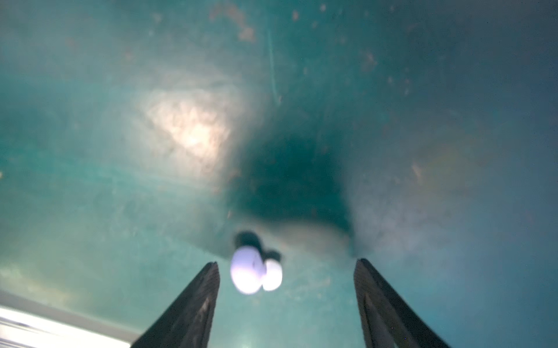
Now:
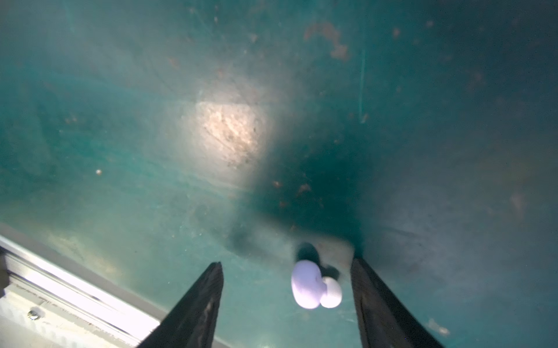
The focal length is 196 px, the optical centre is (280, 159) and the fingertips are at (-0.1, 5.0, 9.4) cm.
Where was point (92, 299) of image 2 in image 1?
[18, 327]
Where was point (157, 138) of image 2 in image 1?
[66, 130]
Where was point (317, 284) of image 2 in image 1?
[256, 268]
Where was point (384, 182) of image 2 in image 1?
[307, 161]
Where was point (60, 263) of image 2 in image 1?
out of view
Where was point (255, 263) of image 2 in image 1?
[197, 256]
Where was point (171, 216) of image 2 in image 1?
[98, 216]
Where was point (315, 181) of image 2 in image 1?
[243, 165]
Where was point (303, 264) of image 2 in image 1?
[243, 250]
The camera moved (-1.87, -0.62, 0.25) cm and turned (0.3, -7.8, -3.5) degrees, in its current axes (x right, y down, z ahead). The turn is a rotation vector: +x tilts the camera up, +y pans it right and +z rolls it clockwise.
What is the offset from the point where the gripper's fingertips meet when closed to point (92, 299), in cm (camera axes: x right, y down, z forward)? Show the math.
Same point in image 1: (18, 327)
Lens distortion: small
Without the rotation = (18, 327) rotated by (-0.3, 7.8, 3.5) degrees = (73, 290)
Disparity in x = 73 - 92 = -19 px
Pixels from centre = 73 - 280 = -207 px
Depth = (focal length * move right - pixels from centre * move ahead) / disparity = (196 * (-1.87) - (-207) * 0.25) / (-19) = (-366.52 - (-51.75)) / (-19) = -314.77 / (-19) = 16.6 cm
Right of the camera ~ -16.0 cm
Down from the camera ~ 11.2 cm
Offset = (right, down, depth) - fingertips = (-16.0, 11.2, 16.6) - (-0.1, 5.0, 9.4) = (-15.9, 6.2, 7.2) cm
Would closing now pinch that exact spot? no
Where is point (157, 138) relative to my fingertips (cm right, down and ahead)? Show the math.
Same point in image 1: (66, 130)
Lens distortion: small
Without the rotation = (66, 130) rotated by (-0.3, 7.8, 3.5) degrees = (119, 124)
Disparity in x = 119 - 157 = -38 px
Pixels from centre = 119 - 280 = -161 px
Depth = (focal length * move right - pixels from centre * move ahead) / disparity = (196 * (-1.87) - (-161) * 0.25) / (-38) = (-366.52 - (-40.25)) / (-38) = -326.27 / (-38) = 8.6 cm
Right of the camera = (x - centre x) * depth / focal length = (157 - 280) * 8.6 / 196 = -5.4 cm
Down from the camera = (y - centre y) * depth / focal length = (138 - 159) * 8.6 / 196 = -0.9 cm
Offset = (right, down, depth) - fingertips = (-5.4, -0.9, 8.6) - (-0.1, 5.0, 9.4) = (-5.3, -5.9, -0.8) cm
Would closing now pinch that exact spot? no
